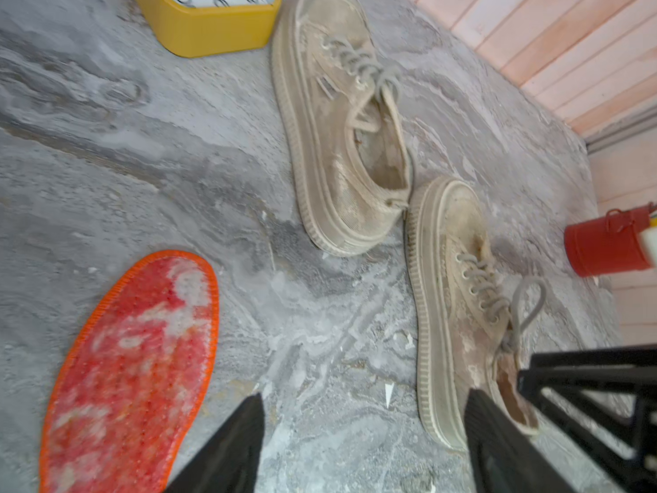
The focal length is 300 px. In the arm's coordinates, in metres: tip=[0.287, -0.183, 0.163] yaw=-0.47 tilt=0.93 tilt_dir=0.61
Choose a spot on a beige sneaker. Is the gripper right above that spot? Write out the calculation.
Beige sneaker: pixel (335, 89)
Where the gripper would land: (254, 369)
Error right in the picture ≈ 0.022 m
Error up in the picture ≈ 0.186 m
Picture right, in the arm's axes = (cos(yaw), sin(yaw)) = (cos(-0.47), sin(-0.47)) = (0.892, -0.453)
Picture up, in the arm's axes = (-sin(yaw), cos(yaw)) = (0.453, 0.892)
Move = error right * picture right + error up * picture up = 0.022 * (0.892, -0.453) + 0.186 * (0.453, 0.892) = (0.104, 0.156) m
Goal = tip + move = (0.287, -0.183) + (0.104, 0.156) = (0.391, -0.027) m
Distance to move = sqrt(0.104^2 + 0.156^2) = 0.187 m
Lined up (within 0.02 m)? 0.187 >= 0.02, so no
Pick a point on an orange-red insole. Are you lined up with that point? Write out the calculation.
Orange-red insole: pixel (134, 374)
Where the gripper would land: (254, 369)
Error right in the picture ≈ -0.070 m
Error up in the picture ≈ 0.000 m
Picture right, in the arm's axes = (cos(yaw), sin(yaw)) = (cos(-0.47), sin(-0.47)) = (0.892, -0.453)
Picture up, in the arm's axes = (-sin(yaw), cos(yaw)) = (0.453, 0.892)
Move = error right * picture right + error up * picture up = -0.070 * (0.892, -0.453) + 0.000 * (0.453, 0.892) = (-0.062, 0.032) m
Goal = tip + move = (0.287, -0.183) + (-0.062, 0.032) = (0.225, -0.151) m
Distance to move = sqrt((-0.062)^2 + 0.032^2) = 0.070 m
Lined up (within 0.02 m)? 0.070 >= 0.02, so no
